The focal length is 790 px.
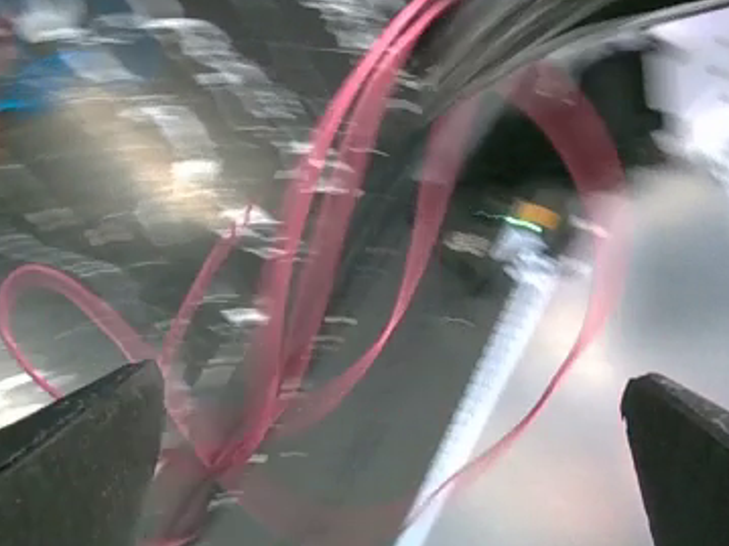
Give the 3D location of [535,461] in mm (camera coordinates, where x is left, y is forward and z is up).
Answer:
(-125, 571, -138)

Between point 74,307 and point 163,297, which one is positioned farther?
point 163,297

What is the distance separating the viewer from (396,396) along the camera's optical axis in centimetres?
49.5

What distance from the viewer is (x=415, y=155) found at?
1.764ft

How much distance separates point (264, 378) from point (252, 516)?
7.5 centimetres

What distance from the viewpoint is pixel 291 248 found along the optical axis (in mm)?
468

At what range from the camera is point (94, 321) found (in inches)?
15.47

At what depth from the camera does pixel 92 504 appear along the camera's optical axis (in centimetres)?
11.2

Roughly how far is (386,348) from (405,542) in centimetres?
12.0

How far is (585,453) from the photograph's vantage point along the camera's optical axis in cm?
60.8

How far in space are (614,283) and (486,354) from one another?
177mm

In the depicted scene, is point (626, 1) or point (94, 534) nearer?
point (94, 534)

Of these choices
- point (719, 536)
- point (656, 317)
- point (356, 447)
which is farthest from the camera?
point (656, 317)

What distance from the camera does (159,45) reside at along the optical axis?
1.421ft

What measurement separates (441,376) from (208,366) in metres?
0.164

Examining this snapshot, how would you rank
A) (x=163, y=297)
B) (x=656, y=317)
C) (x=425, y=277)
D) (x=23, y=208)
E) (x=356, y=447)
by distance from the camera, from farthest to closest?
1. (x=656, y=317)
2. (x=425, y=277)
3. (x=356, y=447)
4. (x=163, y=297)
5. (x=23, y=208)

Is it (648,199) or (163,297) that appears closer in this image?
(163,297)

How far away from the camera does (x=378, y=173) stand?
51.7 centimetres

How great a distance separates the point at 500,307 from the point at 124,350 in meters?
0.271

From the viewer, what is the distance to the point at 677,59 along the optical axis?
1.524 ft

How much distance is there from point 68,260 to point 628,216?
479 mm

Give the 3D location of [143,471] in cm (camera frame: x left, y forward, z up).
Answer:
(3.8, 13.6, -3.4)

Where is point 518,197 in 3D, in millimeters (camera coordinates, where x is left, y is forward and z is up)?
(-115, 585, 56)
